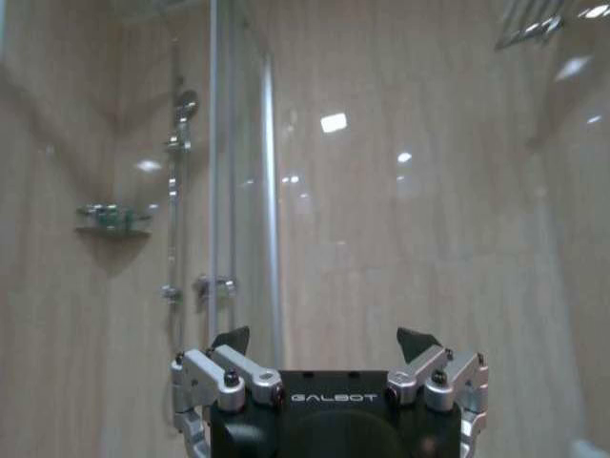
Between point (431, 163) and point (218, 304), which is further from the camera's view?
point (431, 163)

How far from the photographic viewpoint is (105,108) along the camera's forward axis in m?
1.528

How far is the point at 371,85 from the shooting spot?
1.359 metres

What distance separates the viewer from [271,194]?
1342 millimetres

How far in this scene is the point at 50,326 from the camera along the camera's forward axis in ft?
3.941

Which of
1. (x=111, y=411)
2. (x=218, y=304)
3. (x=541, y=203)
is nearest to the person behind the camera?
(x=218, y=304)

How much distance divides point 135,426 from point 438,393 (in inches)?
61.37

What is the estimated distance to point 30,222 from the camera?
116.5 centimetres

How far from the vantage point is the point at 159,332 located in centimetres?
137.7

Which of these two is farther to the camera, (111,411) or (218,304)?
(111,411)

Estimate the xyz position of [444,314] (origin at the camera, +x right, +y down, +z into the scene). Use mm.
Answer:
(509, 228, 1154)

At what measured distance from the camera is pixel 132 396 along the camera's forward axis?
1.357 metres

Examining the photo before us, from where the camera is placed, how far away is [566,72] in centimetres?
95.2

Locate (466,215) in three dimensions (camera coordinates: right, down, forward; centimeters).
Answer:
(60.6, -5.1, 118.4)

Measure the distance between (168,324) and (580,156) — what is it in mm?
1579

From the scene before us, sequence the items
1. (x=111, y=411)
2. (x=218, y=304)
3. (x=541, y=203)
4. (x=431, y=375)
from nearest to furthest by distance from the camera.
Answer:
(x=431, y=375) → (x=218, y=304) → (x=541, y=203) → (x=111, y=411)

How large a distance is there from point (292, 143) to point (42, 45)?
106.0 centimetres

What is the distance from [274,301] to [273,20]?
101.3 cm

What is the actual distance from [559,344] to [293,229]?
39.59 inches

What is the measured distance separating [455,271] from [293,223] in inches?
25.90

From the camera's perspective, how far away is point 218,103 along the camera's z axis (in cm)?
99.7

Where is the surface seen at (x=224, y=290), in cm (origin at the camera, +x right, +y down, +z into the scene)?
(-25.4, 13.1, 93.7)

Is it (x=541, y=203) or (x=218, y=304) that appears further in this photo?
(x=541, y=203)
